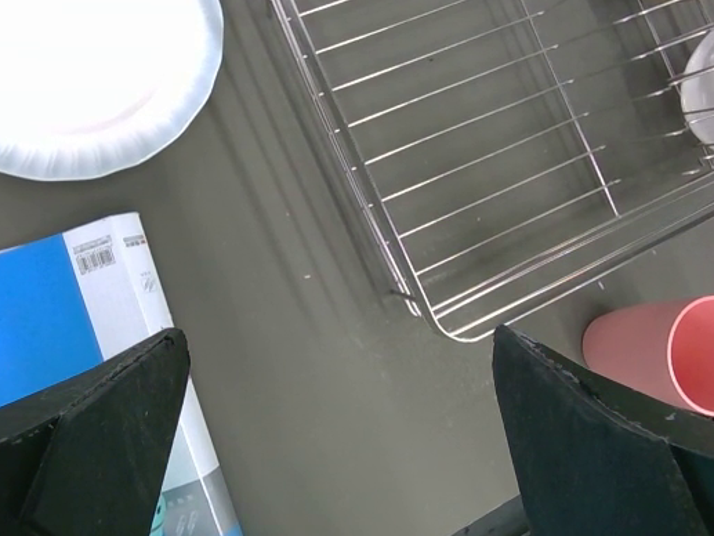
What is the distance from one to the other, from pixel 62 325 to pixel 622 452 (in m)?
0.360

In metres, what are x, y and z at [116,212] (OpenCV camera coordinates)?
(-0.170, -0.040, 0.374)

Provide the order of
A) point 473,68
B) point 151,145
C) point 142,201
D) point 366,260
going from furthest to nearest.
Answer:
1. point 473,68
2. point 366,260
3. point 142,201
4. point 151,145

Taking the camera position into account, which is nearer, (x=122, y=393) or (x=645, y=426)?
(x=645, y=426)

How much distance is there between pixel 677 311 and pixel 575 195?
13.8 centimetres

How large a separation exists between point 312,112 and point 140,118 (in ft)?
0.420

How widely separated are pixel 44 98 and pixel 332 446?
314mm

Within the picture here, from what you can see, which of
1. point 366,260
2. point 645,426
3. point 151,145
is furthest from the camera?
point 366,260

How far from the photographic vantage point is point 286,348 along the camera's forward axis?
0.394 m

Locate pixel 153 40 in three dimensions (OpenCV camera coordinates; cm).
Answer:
(-14.3, -16.0, 37.2)

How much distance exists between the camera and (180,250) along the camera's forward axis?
0.382 metres

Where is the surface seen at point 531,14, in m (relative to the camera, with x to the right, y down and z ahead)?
(0.149, -0.218, 0.468)

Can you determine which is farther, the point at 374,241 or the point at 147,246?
the point at 374,241

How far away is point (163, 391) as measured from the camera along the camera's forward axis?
0.128m

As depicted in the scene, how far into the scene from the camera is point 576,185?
0.463 metres

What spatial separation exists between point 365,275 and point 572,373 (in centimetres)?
30.8

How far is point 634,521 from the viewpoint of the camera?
7.8cm

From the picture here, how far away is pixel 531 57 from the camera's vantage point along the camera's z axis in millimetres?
463

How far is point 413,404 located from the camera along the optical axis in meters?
0.414

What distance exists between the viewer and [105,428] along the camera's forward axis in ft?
0.316

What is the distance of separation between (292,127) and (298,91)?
1.16 inches

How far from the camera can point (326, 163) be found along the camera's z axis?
414 mm
